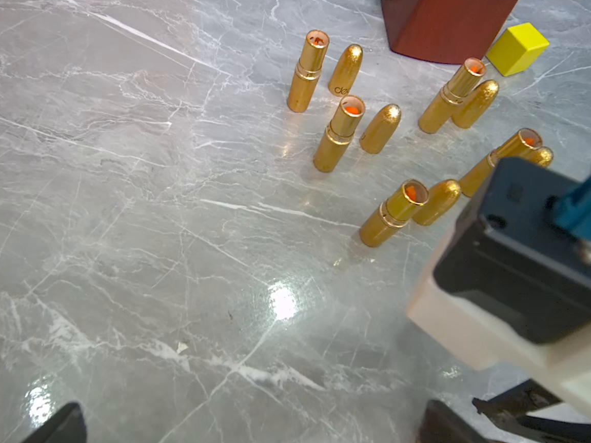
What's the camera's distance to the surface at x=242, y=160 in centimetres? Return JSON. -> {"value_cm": 25.5}
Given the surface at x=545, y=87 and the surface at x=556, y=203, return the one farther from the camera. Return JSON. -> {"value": "surface at x=545, y=87"}
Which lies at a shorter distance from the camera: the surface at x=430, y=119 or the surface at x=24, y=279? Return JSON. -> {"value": "surface at x=24, y=279"}
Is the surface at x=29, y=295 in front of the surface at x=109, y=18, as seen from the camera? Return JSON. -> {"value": true}
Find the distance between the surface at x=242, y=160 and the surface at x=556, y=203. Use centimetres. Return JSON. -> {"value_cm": 19.2}
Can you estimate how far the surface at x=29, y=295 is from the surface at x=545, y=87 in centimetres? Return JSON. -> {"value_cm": 46.7}
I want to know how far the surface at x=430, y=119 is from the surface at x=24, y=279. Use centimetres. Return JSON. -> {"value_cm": 31.2}
